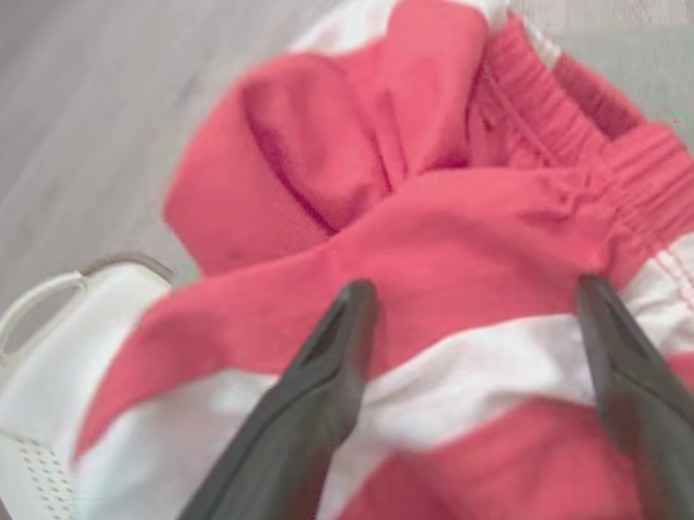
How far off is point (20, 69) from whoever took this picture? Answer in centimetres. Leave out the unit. 122.6
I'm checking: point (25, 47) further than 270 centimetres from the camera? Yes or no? No.
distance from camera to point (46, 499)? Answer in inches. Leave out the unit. 20.2
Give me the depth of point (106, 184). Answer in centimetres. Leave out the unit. 96.0
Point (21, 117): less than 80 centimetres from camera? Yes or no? No.
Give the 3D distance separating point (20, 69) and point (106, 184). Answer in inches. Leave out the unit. 18.7
